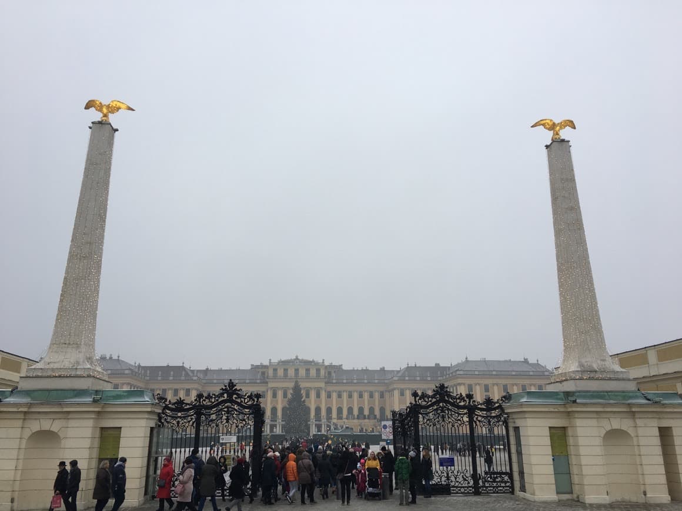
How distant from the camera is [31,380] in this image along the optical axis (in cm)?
1562

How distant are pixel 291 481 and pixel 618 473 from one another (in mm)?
10172

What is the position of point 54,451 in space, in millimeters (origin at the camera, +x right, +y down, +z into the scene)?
(-8306, 5694, 14672)

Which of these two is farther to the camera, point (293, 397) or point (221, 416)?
point (293, 397)

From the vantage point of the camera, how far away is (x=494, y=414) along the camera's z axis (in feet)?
58.2

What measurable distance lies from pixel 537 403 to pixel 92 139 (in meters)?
17.6

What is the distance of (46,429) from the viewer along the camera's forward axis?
14.7 meters

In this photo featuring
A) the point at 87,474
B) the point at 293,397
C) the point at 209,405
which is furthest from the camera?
the point at 293,397

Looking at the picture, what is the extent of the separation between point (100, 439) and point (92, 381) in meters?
1.81

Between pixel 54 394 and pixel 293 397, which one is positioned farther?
pixel 293 397

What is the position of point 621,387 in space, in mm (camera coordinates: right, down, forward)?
(9125, 4309, 16422)

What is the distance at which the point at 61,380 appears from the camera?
615 inches

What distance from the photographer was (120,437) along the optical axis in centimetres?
1506

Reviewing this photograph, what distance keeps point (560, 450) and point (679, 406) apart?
3978 millimetres

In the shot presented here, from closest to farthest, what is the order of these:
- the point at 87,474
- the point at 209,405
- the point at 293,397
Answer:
the point at 87,474 < the point at 209,405 < the point at 293,397

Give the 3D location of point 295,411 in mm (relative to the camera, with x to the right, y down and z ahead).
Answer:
(-6831, 23402, 75750)

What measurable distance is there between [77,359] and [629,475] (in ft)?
57.3

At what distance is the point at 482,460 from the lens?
35250 millimetres

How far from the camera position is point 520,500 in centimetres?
1573

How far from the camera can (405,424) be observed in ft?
63.6

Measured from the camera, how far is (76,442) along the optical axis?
14.6 meters

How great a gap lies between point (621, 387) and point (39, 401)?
711 inches
